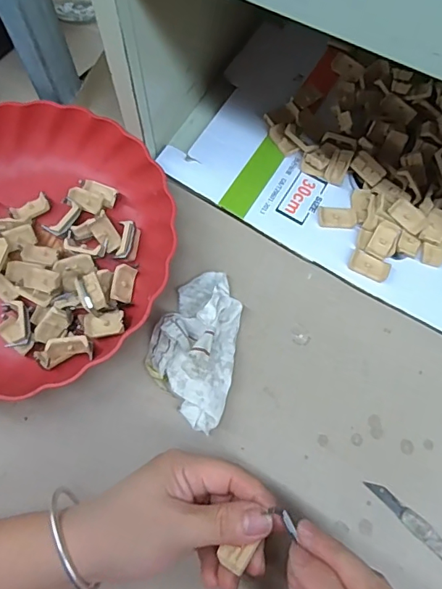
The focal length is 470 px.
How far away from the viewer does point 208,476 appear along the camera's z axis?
29.8 cm

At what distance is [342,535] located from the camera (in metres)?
0.347

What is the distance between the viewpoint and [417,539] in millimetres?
346

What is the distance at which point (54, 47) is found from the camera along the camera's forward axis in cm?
37.8

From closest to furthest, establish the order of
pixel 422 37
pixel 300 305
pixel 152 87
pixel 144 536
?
pixel 422 37 → pixel 144 536 → pixel 152 87 → pixel 300 305

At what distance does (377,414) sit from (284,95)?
0.303m

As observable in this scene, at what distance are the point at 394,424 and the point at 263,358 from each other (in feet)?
0.366

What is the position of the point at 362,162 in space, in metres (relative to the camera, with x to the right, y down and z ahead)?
(0.125, -0.117, 0.412)

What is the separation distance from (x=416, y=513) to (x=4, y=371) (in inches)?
12.76

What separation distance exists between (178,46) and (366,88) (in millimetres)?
195

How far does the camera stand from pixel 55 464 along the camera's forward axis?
1.192 ft

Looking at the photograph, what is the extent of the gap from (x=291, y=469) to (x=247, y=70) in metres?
0.366

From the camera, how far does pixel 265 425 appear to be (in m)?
0.372

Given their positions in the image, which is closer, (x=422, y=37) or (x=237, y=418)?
(x=422, y=37)

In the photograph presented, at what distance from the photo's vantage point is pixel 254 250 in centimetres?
40.8

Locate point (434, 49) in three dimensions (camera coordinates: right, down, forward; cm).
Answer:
(9.0, -10.3, 19.2)

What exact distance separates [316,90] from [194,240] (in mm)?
198

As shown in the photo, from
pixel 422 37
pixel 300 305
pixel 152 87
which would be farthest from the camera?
pixel 300 305

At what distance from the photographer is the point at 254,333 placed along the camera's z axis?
1.290 feet

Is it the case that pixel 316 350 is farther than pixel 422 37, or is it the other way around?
pixel 316 350

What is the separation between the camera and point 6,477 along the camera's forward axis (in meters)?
0.358

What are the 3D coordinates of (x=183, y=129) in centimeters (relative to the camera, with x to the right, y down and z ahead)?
(-3.7, -16.0, 44.6)
